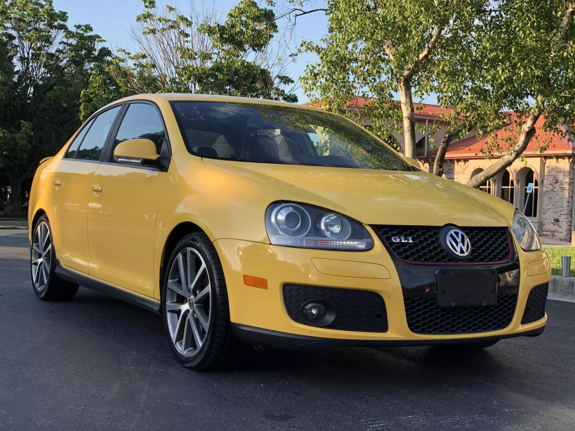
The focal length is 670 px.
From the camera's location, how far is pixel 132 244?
4.51 m

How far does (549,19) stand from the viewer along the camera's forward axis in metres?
14.3

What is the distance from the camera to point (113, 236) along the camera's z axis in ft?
15.6

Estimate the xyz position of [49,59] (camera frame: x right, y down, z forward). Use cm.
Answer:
(-1223, -799, 3438)

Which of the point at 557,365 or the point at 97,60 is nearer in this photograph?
the point at 557,365

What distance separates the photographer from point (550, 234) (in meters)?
28.4

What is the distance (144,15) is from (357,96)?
11218 millimetres

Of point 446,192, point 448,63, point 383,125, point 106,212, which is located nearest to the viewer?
point 446,192

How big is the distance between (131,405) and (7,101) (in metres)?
32.8

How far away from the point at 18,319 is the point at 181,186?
91.2 inches

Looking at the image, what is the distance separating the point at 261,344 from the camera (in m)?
3.47

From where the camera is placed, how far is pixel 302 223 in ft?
11.3

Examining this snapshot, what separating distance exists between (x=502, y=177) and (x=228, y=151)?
28476mm

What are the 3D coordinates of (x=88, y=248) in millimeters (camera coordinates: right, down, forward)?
(-1544, 255, 5188)

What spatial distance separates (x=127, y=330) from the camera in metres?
5.10

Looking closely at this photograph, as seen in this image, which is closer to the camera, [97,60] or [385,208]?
[385,208]

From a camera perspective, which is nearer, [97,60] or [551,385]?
[551,385]

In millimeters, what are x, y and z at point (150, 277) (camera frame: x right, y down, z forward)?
(-887, 403, 4336)

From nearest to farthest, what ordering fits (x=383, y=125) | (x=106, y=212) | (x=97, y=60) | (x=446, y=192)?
(x=446, y=192) < (x=106, y=212) < (x=383, y=125) < (x=97, y=60)

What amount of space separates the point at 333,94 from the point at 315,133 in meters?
11.3

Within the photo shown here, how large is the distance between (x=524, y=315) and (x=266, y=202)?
161cm

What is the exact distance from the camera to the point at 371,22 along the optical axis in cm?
1499

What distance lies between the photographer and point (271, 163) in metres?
4.26
